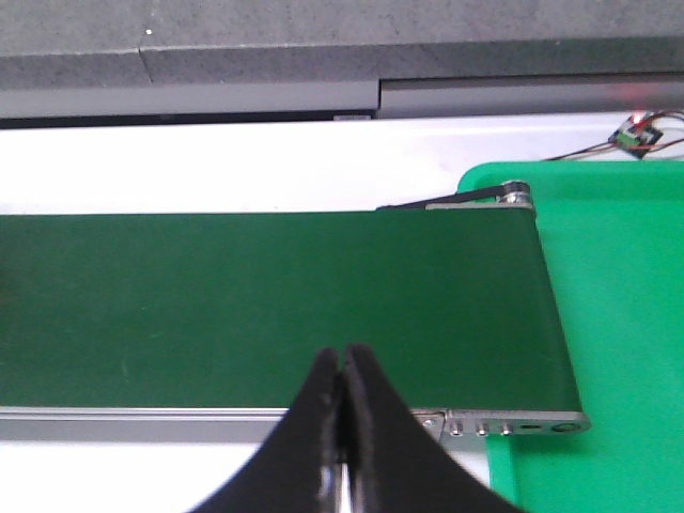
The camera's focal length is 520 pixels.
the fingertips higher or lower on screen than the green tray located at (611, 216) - Lower.
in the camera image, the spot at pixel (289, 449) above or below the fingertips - Below.
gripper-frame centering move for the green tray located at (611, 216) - 0.229 m to the right, 0.066 m down.
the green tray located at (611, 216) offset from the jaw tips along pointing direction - 0.338 m.
